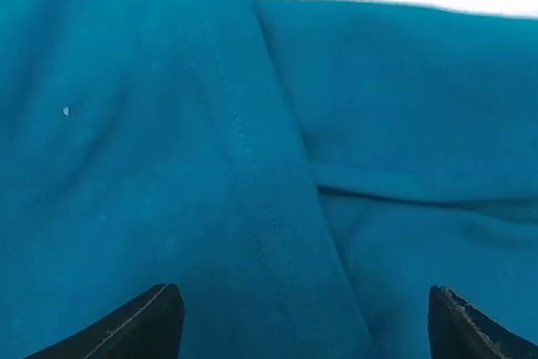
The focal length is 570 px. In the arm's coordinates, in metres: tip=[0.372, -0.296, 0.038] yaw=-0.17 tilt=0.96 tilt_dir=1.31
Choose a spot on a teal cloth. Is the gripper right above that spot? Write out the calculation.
Teal cloth: at (306, 164)
Where the gripper would land: (299, 296)
Gap right in the image ≈ 0.002 m
Gap up in the image ≈ 0.038 m
Image right, in the arm's axes = (cos(yaw), sin(yaw)) = (cos(-0.17), sin(-0.17)) = (0.986, -0.169)
Image up, in the arm's axes = (-sin(yaw), cos(yaw)) = (0.169, 0.986)
Move = gap right · image right + gap up · image up = 0.002 · (0.986, -0.169) + 0.038 · (0.169, 0.986) = (0.008, 0.037) m
Target = tip + move = (0.372, -0.296) + (0.008, 0.037) = (0.380, -0.259) m
Length of the move = √(0.008² + 0.037²) = 0.038 m
Lined up (within 0.02 m)? 0.038 ≥ 0.02, so no
